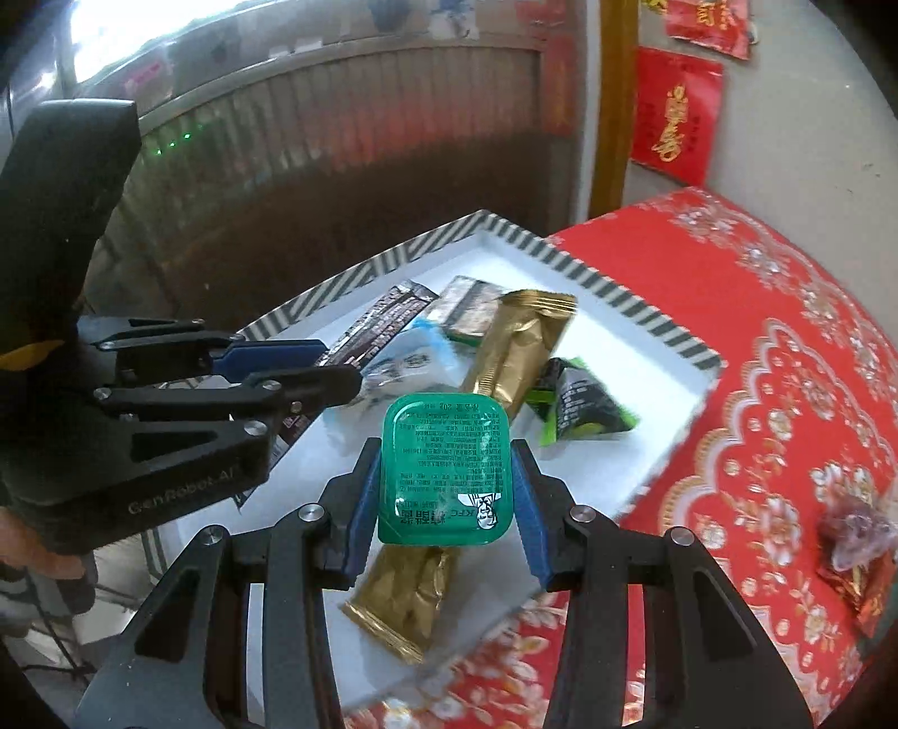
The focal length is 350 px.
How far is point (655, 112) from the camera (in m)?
0.422
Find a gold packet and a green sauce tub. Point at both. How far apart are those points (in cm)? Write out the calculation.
Gold packet: at (517, 348), depth: about 15.2 cm
Green sauce tub: at (445, 468), depth: about 10.9 cm
Offset in the image plane: about 5.2 cm
Depth offset = 15.2 - 10.9 = 4.3 cm
Straight-line distance = sqrt(offset in the image plane^2 + depth offset^2) = sqrt(5.2^2 + 4.3^2) = 6.7 cm
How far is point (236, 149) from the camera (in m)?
0.264
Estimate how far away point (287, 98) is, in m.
0.257
